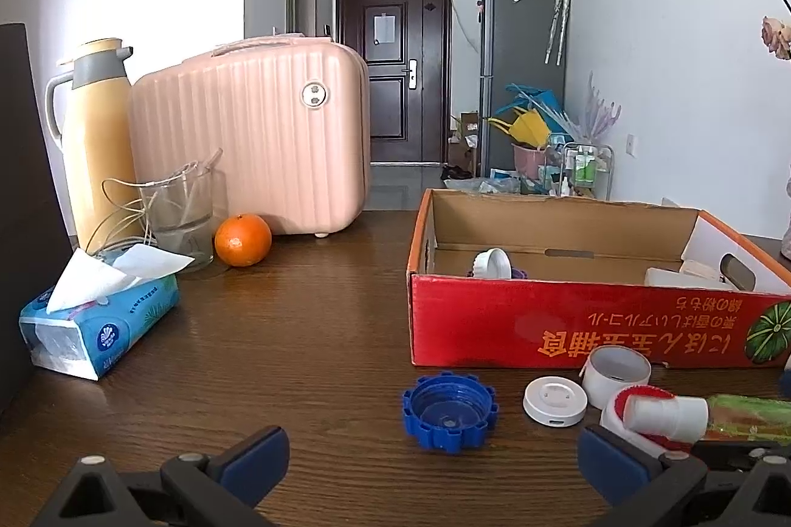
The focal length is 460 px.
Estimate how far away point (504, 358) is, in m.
0.313
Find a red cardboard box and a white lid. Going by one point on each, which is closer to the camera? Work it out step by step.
Red cardboard box: at (587, 253), depth ≈ 50.5 cm
White lid: at (557, 402), depth ≈ 27.3 cm
Compare the depths: 27.3 < 50.5
Closer to the camera: white lid
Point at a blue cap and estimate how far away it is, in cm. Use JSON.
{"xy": [449, 413], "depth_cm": 26.8}
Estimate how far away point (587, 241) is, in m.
0.501
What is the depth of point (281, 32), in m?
2.731
